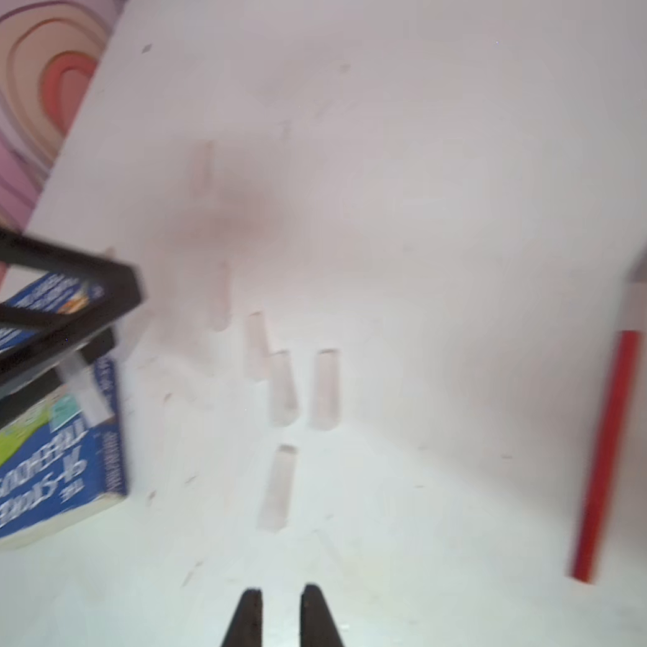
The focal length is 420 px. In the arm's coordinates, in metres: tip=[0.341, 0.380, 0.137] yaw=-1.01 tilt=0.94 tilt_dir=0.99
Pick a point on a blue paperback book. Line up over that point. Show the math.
Blue paperback book: pixel (49, 467)
Spot straight below the gripper: (286, 609)
Error right in the image ≈ -0.248 m
Error up in the image ≈ 0.058 m
Image right, in the arm's axes = (cos(yaw), sin(yaw)) = (cos(-1.01), sin(-1.01)) = (0.532, -0.847)
Image up, in the arm's axes = (-sin(yaw), cos(yaw)) = (0.847, 0.532)
Move = error right * image right + error up * image up = -0.248 * (0.532, -0.847) + 0.058 * (0.847, 0.532) = (-0.083, 0.241) m
Goal = tip + move = (0.341, 0.380) + (-0.083, 0.241) = (0.258, 0.621) m
Length of the move = sqrt((-0.083)^2 + 0.241^2) = 0.255 m
Lined up to begin with (within 0.02 m)? 0.255 >= 0.02, so no
